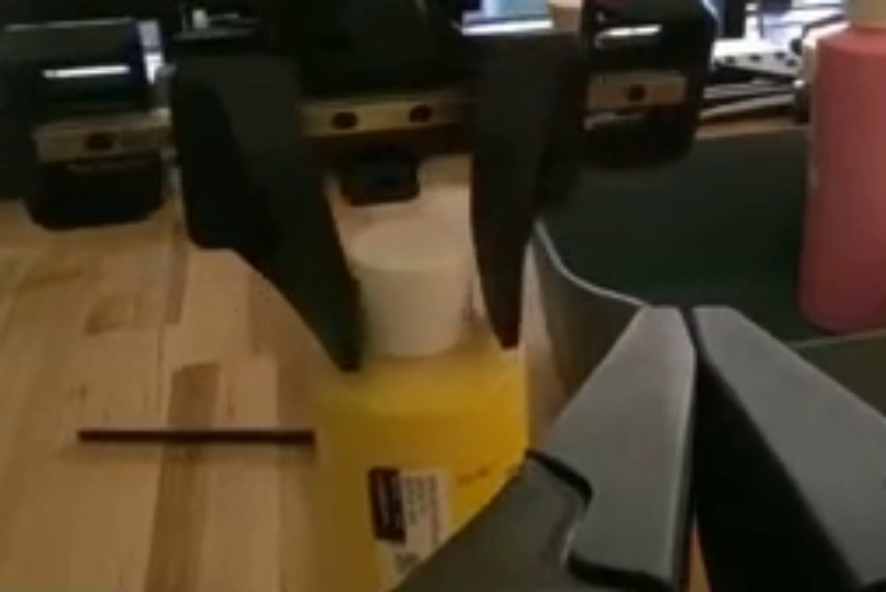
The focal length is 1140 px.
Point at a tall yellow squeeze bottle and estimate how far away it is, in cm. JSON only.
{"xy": [421, 418], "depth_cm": 24.2}
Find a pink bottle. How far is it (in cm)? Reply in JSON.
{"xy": [873, 61], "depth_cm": 47.0}
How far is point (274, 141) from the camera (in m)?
0.27
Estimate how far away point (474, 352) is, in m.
0.25
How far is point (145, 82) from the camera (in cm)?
28.6
